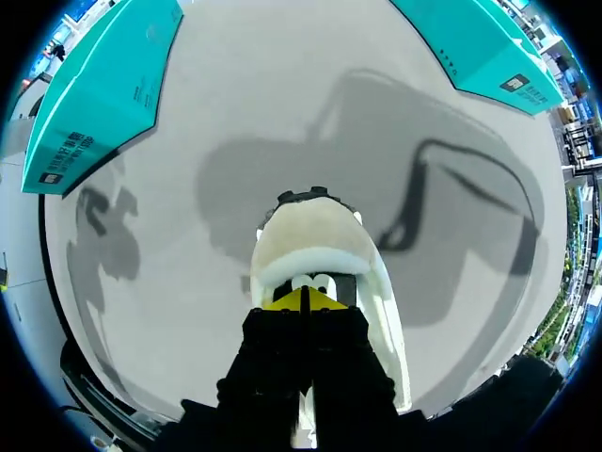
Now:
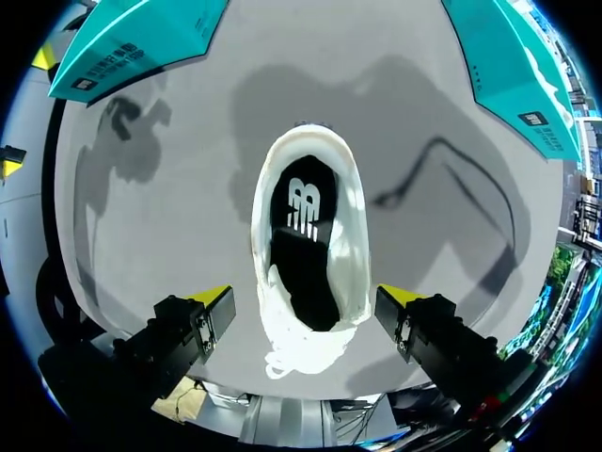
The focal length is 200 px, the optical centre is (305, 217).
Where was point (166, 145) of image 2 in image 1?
[141, 237]
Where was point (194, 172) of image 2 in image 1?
[177, 263]
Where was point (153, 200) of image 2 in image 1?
[147, 295]
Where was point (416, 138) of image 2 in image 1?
[405, 153]
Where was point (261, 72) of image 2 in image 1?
[213, 132]
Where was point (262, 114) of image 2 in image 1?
[228, 181]
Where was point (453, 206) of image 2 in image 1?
[464, 210]
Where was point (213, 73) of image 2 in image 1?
[166, 147]
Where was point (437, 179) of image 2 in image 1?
[440, 188]
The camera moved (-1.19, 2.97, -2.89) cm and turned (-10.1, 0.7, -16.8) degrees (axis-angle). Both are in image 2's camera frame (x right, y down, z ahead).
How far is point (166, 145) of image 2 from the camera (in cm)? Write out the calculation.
Same point in image 1: (141, 237)
Lens distortion: too large to triangulate
Depth by eye: about 20.8 cm
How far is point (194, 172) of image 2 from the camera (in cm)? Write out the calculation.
Same point in image 1: (177, 263)
Lens distortion: too large to triangulate
Depth by eye: about 21.6 cm
